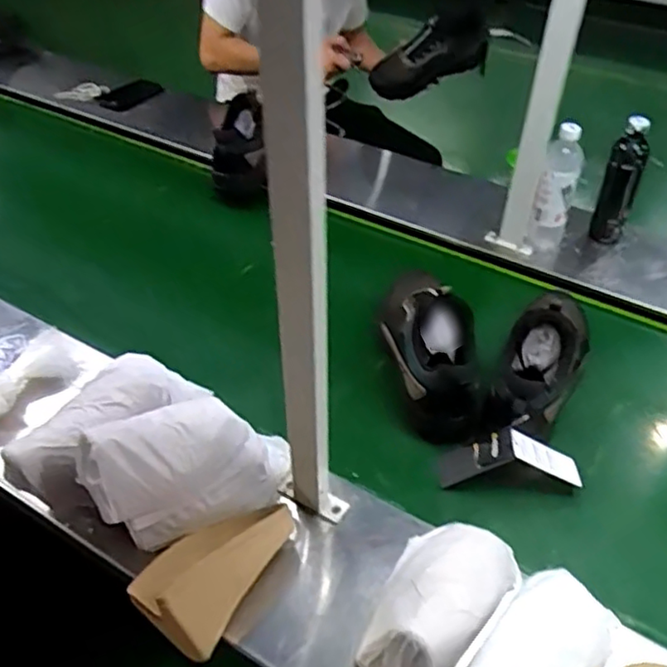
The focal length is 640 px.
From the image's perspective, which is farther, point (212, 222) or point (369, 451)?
point (212, 222)

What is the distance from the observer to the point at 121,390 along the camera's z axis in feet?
2.435

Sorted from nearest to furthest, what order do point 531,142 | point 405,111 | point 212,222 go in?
point 531,142 < point 212,222 < point 405,111

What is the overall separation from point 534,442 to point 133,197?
1.037 m

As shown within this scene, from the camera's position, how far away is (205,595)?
0.619 metres

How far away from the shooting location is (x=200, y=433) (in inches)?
28.08

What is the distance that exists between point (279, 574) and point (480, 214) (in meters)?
0.904

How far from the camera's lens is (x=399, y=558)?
700mm

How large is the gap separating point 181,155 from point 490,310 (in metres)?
0.838

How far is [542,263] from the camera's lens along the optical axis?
3.774 feet

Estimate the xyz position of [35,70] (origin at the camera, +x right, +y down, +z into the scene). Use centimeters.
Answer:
(-75.9, -66.8, 167.9)

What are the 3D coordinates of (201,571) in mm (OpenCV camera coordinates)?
(-128, 232, 616)

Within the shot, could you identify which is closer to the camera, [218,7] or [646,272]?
[646,272]

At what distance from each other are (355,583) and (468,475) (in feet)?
0.676

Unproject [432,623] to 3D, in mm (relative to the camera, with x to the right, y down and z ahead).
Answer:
(92, 269, 577)

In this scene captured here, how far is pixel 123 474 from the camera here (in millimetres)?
653

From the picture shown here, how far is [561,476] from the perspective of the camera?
78.8 cm

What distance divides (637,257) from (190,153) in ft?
3.136

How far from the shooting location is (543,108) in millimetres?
997

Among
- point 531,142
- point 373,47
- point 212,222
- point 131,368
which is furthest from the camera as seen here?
point 373,47

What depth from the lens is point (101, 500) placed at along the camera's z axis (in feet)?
2.127

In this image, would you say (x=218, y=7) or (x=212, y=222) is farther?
(x=218, y=7)

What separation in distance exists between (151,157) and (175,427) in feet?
3.110
